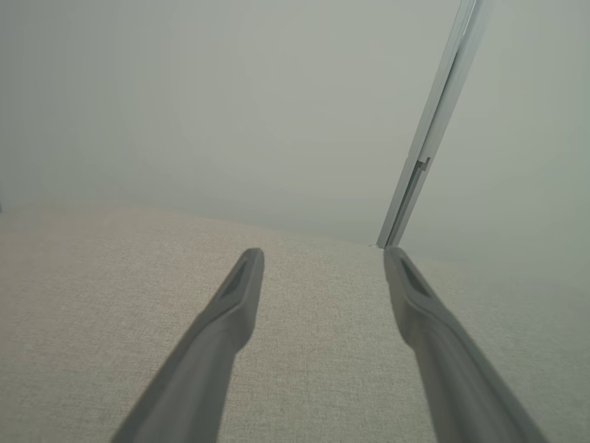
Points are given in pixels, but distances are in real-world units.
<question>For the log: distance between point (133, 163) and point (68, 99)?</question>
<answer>approximately 16.6 cm</answer>
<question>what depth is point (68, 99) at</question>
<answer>approximately 65.3 cm</answer>
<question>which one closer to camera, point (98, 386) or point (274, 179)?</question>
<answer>point (98, 386)</answer>
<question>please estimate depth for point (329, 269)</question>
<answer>approximately 38.6 cm</answer>
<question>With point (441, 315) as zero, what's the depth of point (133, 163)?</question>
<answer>approximately 64.1 cm</answer>
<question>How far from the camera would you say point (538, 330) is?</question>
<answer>approximately 34.7 cm</answer>
